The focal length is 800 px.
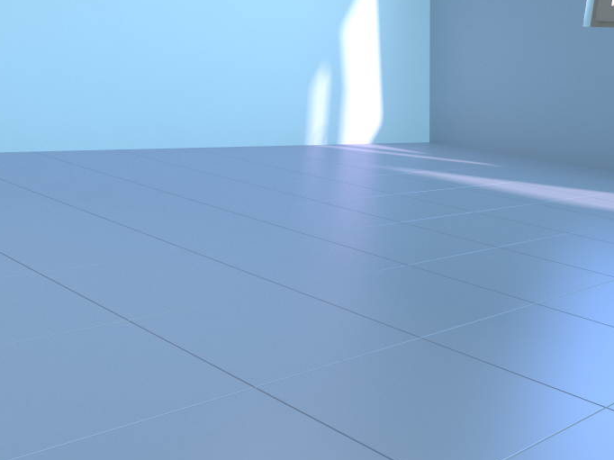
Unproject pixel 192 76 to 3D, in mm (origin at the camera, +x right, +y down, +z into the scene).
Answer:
(-542, -720, 3809)

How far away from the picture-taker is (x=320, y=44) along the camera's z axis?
4298mm

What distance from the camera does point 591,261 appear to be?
212cm

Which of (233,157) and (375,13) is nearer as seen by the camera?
(233,157)

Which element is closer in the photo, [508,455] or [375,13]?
[508,455]

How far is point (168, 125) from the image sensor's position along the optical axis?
378cm

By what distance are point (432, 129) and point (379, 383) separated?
391cm

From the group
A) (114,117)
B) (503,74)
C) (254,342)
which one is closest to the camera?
(254,342)

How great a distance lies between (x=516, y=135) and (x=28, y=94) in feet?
8.64

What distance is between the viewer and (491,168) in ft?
12.8

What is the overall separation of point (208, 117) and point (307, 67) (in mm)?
661

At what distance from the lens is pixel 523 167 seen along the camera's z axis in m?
4.04

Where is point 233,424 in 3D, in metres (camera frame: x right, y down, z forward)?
(-0.10, 0.26, 1.04)

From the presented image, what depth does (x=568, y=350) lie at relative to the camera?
1.42m

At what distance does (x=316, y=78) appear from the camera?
4.30m

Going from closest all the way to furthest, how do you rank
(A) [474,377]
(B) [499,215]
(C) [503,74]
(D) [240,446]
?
1. (D) [240,446]
2. (A) [474,377]
3. (B) [499,215]
4. (C) [503,74]

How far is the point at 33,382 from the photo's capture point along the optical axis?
113cm

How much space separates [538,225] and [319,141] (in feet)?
6.63

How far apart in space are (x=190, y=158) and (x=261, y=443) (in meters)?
2.61

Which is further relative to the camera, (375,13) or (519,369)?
(375,13)

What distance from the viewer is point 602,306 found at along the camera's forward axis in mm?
1707

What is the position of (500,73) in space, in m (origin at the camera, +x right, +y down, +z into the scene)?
(1.10, -0.89, 4.59)

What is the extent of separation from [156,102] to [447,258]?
2.09 m
